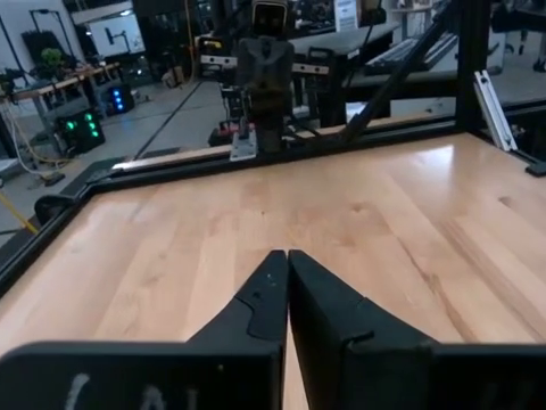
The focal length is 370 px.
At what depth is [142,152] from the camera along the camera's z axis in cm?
387.5

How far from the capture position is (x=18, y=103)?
4.156 meters

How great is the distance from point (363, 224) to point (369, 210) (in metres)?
0.041

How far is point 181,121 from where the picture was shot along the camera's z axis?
481.1cm

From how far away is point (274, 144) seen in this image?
2.295ft

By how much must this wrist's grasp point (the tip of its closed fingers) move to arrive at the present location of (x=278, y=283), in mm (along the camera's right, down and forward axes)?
(-2, -3, -27)

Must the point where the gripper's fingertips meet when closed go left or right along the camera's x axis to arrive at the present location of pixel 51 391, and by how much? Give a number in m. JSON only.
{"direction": "left", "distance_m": 0.025}

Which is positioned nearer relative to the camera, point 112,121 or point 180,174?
point 180,174

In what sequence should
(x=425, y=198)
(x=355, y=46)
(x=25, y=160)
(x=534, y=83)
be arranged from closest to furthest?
(x=425, y=198)
(x=355, y=46)
(x=534, y=83)
(x=25, y=160)

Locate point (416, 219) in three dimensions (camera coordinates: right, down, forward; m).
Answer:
(0.174, 0.018, 0.460)

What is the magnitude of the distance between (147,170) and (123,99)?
17.793ft

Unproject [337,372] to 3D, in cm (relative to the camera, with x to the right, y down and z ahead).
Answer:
(1.1, 2.8, 6.2)

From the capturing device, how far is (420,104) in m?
0.929

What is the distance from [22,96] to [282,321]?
4956mm

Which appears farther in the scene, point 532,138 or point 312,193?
point 532,138

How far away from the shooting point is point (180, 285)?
16.14 inches

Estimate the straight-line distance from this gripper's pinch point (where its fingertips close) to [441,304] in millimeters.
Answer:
271

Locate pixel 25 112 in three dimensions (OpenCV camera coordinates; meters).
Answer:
(-3.020, -1.132, 4.289)

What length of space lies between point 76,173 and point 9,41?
7.478 ft

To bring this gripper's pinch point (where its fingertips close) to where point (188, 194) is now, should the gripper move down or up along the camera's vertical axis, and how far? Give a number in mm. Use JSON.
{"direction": "up", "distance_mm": 39}

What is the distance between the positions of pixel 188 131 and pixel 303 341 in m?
4.379

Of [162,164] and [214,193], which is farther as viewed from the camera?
[162,164]

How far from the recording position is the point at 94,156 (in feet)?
13.419

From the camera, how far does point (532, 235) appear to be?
39.7 centimetres

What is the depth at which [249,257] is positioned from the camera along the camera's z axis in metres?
0.439

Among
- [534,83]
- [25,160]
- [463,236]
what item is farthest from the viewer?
[25,160]

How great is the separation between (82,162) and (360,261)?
429.4 cm
